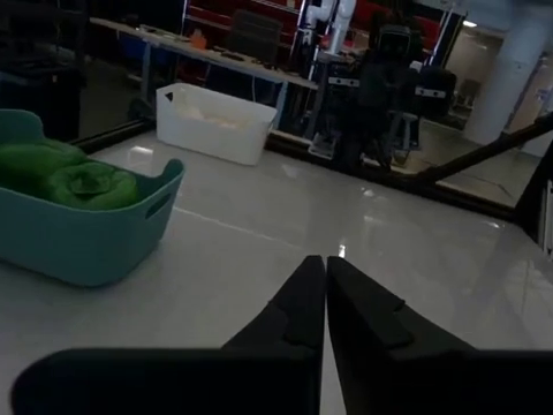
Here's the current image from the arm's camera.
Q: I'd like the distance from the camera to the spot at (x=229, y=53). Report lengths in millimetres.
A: 3341 millimetres
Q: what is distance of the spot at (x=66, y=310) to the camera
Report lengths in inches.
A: 11.6 inches
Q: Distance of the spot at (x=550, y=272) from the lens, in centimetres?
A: 56.4 centimetres
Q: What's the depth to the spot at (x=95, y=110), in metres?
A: 3.082 metres
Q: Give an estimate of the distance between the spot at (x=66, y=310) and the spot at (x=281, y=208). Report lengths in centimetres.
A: 31.8 centimetres
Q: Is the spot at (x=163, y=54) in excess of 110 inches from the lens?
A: Yep
